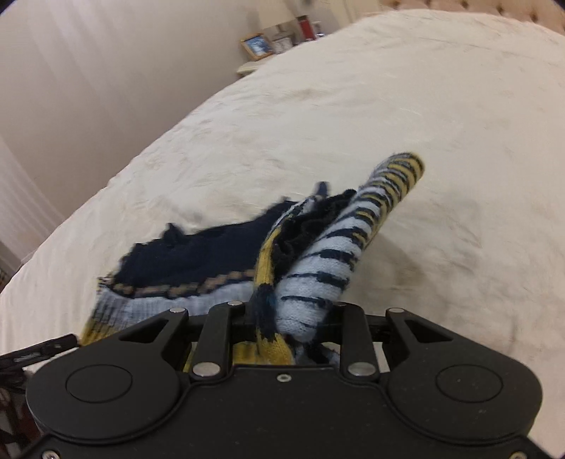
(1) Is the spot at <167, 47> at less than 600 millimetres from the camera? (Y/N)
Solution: N
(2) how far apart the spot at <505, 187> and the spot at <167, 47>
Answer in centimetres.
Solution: roughly 141.0 centimetres
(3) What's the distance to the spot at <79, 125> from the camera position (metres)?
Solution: roughly 0.810 metres
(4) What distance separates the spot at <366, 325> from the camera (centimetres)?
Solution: roughly 8.0 centimetres
